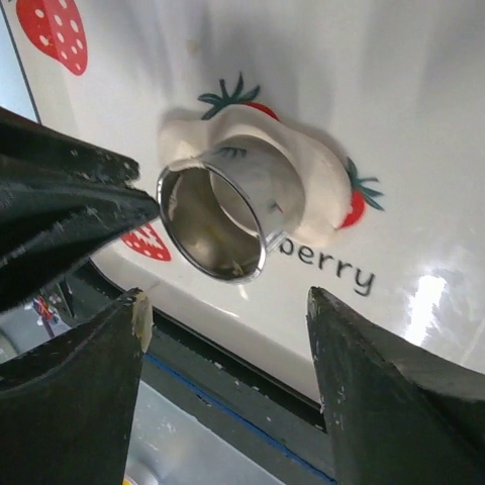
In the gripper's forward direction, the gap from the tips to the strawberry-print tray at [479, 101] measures 4 cm.
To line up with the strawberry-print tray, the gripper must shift right.
